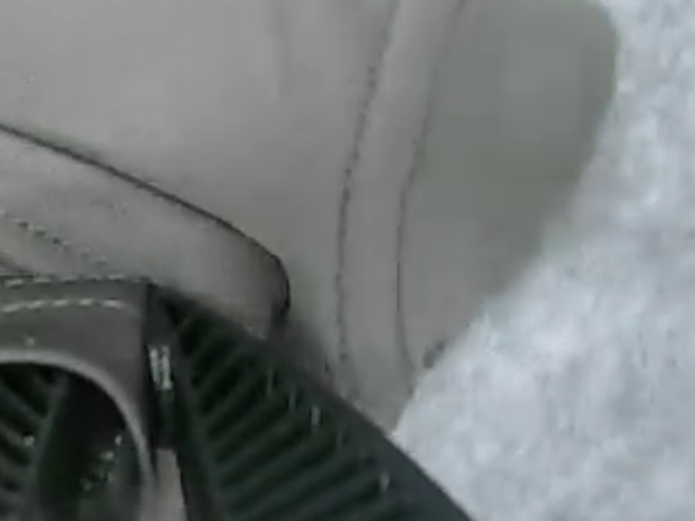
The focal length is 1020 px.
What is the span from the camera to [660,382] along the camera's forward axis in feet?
0.548

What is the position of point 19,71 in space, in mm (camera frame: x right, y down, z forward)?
(-42, -24, 126)

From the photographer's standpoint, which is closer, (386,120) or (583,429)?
(386,120)

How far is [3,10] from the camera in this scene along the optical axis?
12.3 centimetres

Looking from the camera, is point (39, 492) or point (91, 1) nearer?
point (39, 492)

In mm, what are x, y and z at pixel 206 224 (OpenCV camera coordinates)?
(-19, -5, 136)

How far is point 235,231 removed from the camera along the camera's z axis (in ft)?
0.453

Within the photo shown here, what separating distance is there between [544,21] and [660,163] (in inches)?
1.16

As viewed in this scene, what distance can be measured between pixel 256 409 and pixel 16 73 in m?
0.054

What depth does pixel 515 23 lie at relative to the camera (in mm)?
136

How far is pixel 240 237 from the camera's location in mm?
138

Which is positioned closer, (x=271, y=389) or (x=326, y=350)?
(x=271, y=389)

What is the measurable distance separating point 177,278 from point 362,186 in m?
0.028

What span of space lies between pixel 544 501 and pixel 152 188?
84 millimetres

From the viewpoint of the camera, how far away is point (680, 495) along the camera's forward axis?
17.6 cm

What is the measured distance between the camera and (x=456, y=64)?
135mm

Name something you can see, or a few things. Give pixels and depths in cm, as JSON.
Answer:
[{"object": "olive shirt", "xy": [14, 25], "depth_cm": 12.4}]

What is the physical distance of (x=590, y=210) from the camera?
15.4 centimetres
